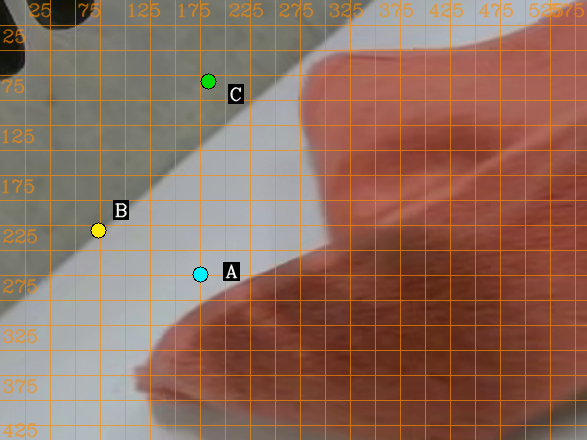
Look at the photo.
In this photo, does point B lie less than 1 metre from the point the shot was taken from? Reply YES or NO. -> YES.
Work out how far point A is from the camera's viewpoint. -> Approximately 0.425 metres.
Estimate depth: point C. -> Approximately 0.621 metres.
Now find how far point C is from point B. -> Approximately 0.148 metres.
